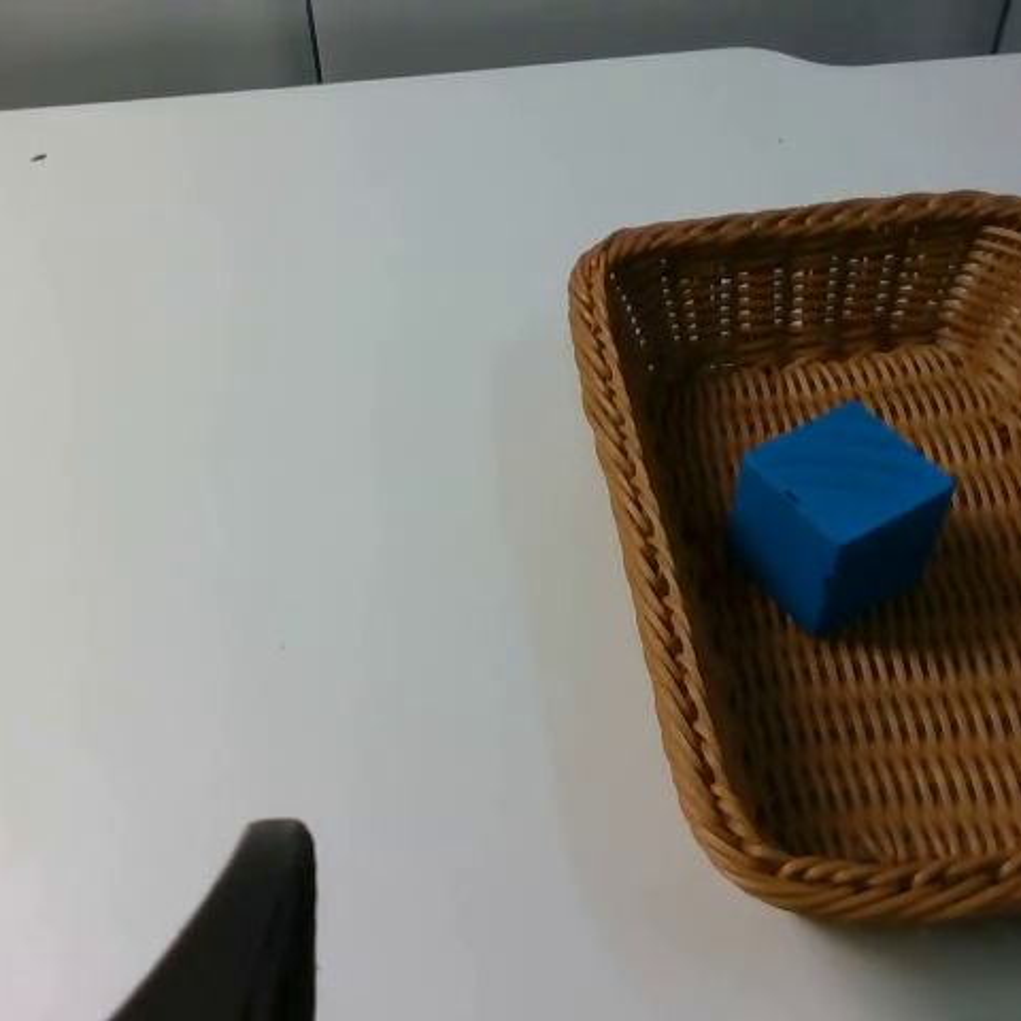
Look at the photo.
In camera coordinates, the basket has a depth of 42.4 cm.
In camera coordinates, the blue cube has a depth of 43.2 cm.
In reality, the blue cube is 6.9 cm wide.
